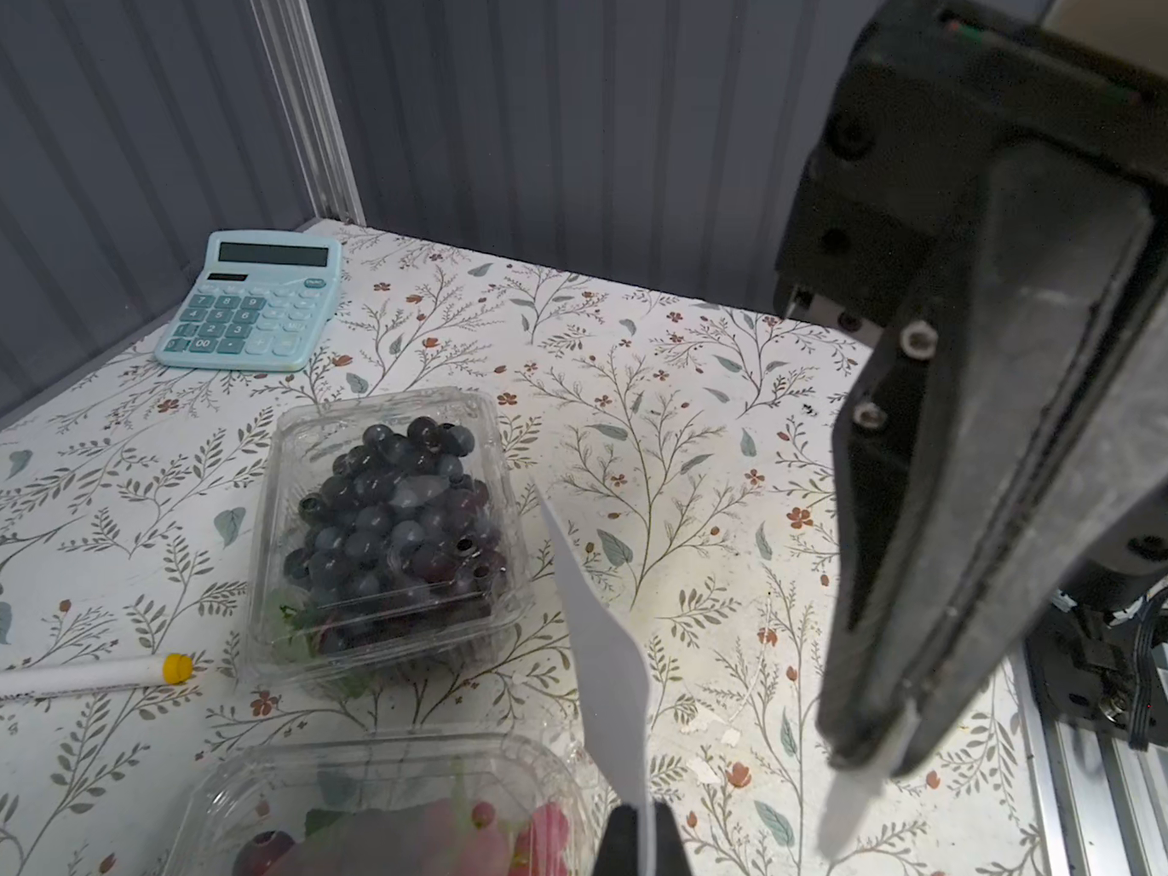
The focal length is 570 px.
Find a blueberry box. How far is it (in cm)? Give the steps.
Location: (389, 534)
Edge pixels: (254, 551), (517, 515)
Size in pixels = √((517 - 254)² + (551 - 515)²) = 265 px
Real size ≈ 13.4 cm
Depth = focal length × real size / size in pixels = 570 × 13.4 / 265 = 28.8 cm
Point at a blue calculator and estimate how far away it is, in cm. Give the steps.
Location: (258, 307)
Edge pixels: (188, 296), (334, 305)
Size in pixels = √((334 - 188)² + (305 - 296)²) = 146 px
Real size ≈ 12.4 cm
Depth = focal length × real size / size in pixels = 570 × 12.4 / 146 = 48.4 cm
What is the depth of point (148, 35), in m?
0.486
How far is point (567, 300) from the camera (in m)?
0.579
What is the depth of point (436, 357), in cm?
50.4
